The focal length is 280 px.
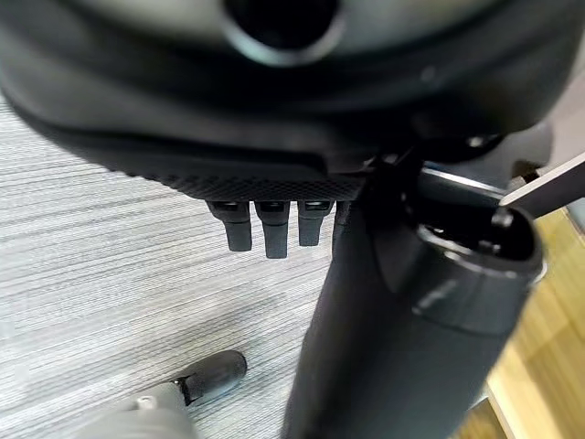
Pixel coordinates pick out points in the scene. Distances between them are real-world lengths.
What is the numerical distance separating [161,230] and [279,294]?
26.7 centimetres

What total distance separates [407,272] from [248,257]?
0.55m

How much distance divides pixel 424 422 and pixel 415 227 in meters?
0.05

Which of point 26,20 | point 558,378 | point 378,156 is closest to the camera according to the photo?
point 26,20

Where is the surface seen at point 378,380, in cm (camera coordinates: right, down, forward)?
(1.8, 3.6, 6.7)

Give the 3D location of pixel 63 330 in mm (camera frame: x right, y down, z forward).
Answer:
(-405, 167, 469)

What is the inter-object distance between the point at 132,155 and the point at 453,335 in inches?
3.02

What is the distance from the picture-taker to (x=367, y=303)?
64 mm

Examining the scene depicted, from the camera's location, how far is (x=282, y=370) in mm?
554

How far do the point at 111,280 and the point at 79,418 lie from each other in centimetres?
22.2

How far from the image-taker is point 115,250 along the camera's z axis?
1.701 feet

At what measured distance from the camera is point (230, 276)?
22.36 inches

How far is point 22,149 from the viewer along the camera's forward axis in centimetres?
51.4

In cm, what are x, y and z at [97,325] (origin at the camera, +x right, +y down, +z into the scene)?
(-35.8, 16.2, 48.4)

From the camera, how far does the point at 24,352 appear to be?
447 millimetres

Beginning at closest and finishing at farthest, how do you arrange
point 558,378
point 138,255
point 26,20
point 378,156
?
1. point 26,20
2. point 378,156
3. point 558,378
4. point 138,255

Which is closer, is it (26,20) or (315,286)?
(26,20)

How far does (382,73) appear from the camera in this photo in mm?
46

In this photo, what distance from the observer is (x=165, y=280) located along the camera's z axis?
0.53 metres

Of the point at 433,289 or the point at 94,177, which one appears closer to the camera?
the point at 433,289

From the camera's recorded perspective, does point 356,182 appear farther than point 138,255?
No

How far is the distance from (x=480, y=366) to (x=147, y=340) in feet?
1.86

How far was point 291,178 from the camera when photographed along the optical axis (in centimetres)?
6.9
